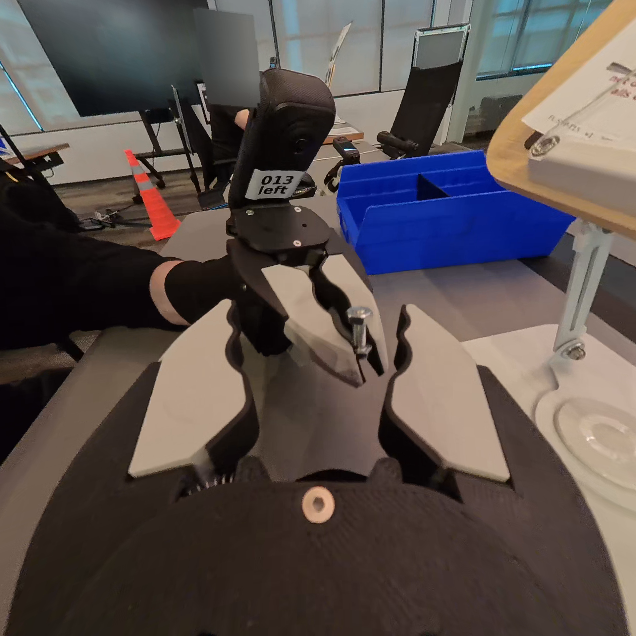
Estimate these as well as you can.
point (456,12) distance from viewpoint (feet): 11.8
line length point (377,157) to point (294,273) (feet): 4.5
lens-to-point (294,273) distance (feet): 0.6
